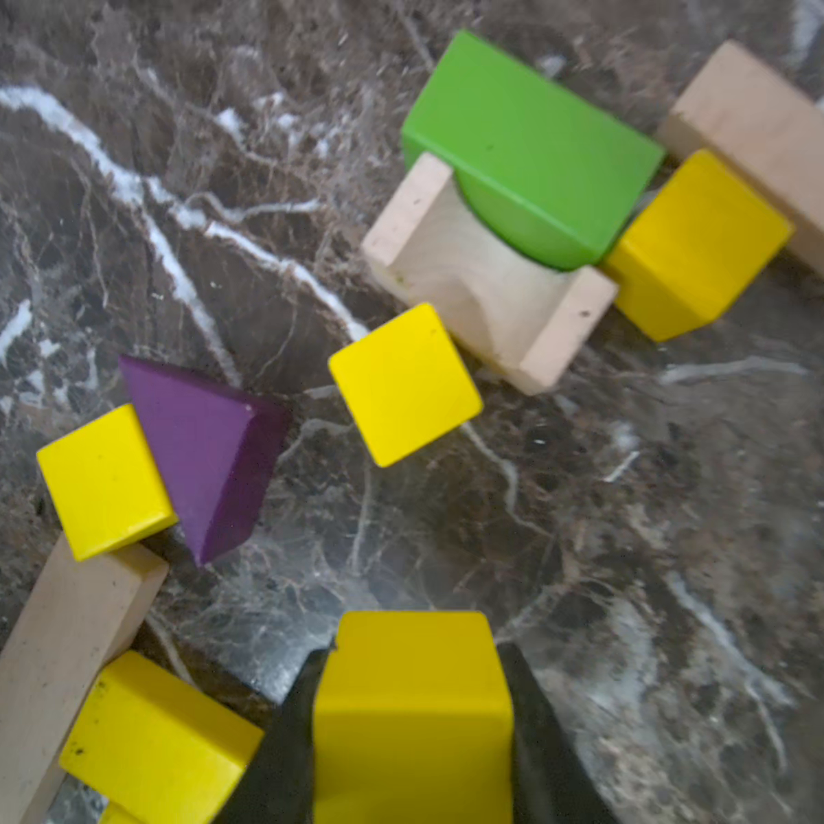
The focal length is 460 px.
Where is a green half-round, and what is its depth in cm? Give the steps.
Location: (526, 149)
Opposite edges: (418, 97), (627, 220)
Apparent size = √((627 - 418)² + (220 - 97)²) = 243 px
Real size ≈ 6.1 cm
Distance from the camera = focal length · real size / apparent size = 460 · 6.1 / 243 = 11.5 cm
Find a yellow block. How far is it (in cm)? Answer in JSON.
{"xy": [413, 712], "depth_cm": 7.1}
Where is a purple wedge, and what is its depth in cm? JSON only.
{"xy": [213, 458], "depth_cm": 12.0}
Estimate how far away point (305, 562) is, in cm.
14.7
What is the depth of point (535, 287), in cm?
13.1
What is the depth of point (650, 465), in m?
0.140
